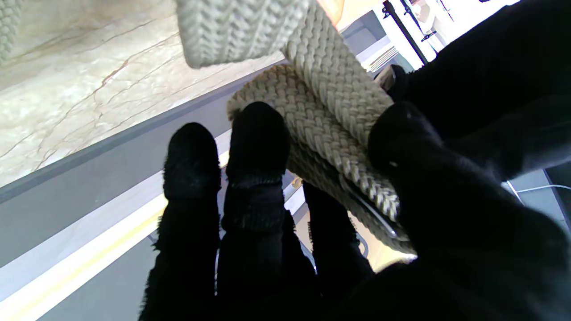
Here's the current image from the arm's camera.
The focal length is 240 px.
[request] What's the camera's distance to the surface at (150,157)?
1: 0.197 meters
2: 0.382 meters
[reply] 2
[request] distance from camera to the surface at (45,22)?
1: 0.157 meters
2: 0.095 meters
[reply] 1
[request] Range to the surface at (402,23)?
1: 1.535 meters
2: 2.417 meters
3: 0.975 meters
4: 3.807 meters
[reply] 3
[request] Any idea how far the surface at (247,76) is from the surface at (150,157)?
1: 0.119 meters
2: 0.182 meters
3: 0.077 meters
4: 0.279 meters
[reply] 4
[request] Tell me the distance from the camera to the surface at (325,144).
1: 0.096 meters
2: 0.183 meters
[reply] 1
